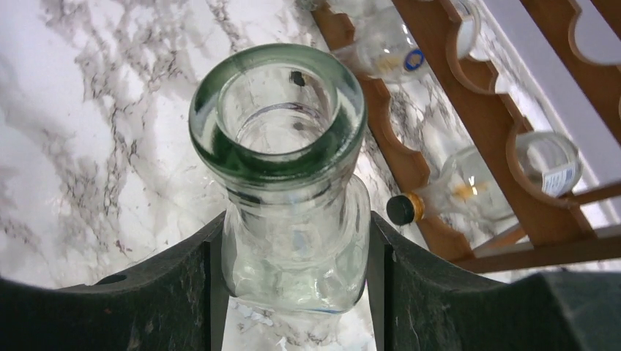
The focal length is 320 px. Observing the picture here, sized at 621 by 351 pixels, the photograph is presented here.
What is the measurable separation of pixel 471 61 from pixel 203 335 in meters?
0.505

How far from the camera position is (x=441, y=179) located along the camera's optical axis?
0.330 meters

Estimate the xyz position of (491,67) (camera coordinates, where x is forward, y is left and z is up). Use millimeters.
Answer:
(448, -254, 157)

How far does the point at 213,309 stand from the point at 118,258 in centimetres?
19.3

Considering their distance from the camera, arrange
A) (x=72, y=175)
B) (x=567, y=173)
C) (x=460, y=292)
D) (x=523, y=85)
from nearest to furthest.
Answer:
(x=460, y=292)
(x=72, y=175)
(x=567, y=173)
(x=523, y=85)

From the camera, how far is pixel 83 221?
25.1 cm

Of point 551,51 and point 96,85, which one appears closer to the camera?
point 96,85

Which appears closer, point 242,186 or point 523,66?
point 242,186

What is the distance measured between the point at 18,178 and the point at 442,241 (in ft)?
1.259

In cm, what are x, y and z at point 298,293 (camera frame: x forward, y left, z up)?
(12.7, 0.6, -4.7)

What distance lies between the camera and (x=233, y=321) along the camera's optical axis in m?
0.261

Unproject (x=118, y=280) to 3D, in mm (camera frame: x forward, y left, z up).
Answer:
(72, 45, -24)

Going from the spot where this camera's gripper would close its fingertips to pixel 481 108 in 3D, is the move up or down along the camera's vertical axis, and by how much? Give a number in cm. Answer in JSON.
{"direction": "up", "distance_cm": 7.4}

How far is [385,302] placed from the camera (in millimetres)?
93

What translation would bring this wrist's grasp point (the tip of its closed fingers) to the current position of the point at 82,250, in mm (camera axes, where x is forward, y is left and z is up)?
(95, 173, -38)

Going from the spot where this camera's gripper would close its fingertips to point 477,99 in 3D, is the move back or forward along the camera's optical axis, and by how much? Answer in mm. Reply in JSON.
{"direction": "forward", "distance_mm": 105}

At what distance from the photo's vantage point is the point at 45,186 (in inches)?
9.87

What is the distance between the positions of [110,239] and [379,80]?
12.11 inches

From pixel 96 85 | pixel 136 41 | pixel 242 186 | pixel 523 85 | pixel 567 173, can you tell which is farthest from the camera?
pixel 523 85

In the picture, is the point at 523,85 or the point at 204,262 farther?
the point at 523,85

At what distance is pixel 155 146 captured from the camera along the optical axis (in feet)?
0.955

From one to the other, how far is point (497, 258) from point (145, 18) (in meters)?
0.419

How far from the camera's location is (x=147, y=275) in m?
0.076

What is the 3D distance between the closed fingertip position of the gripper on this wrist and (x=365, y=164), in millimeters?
226

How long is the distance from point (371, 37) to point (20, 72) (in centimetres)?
33.9

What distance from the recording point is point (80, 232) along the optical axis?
0.248 m

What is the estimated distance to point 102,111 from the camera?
286 mm
